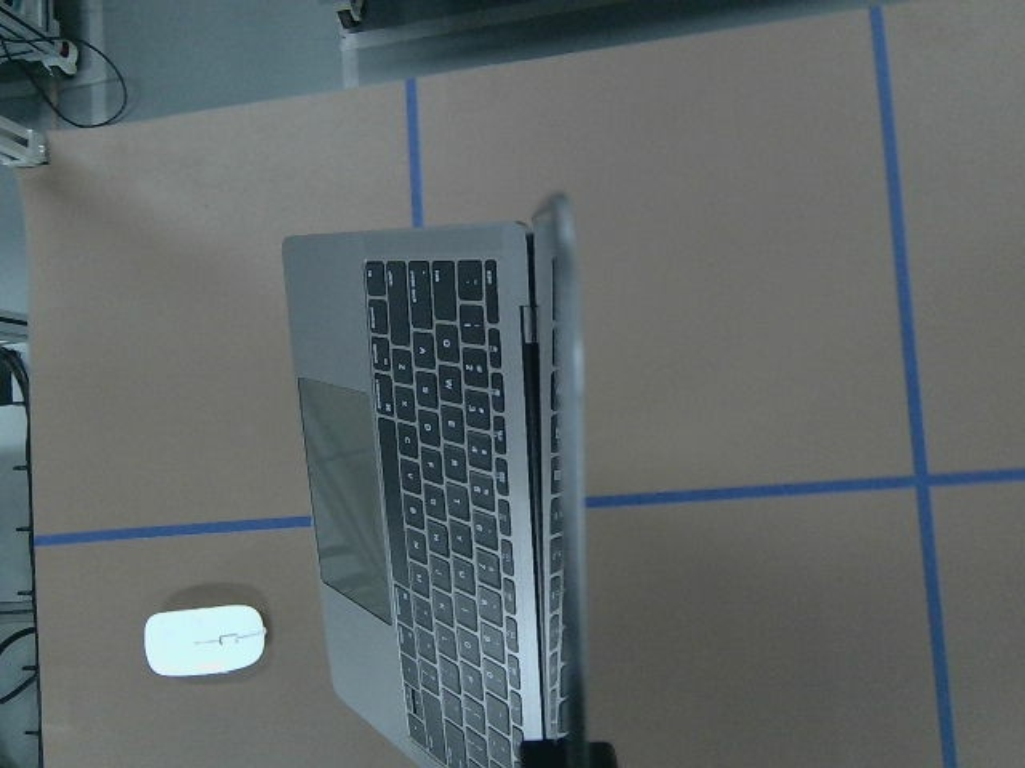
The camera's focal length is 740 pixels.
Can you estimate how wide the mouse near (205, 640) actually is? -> 2.1in.
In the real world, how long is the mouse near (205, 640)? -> 3.8in.
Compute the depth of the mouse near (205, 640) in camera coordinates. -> 22.7in.
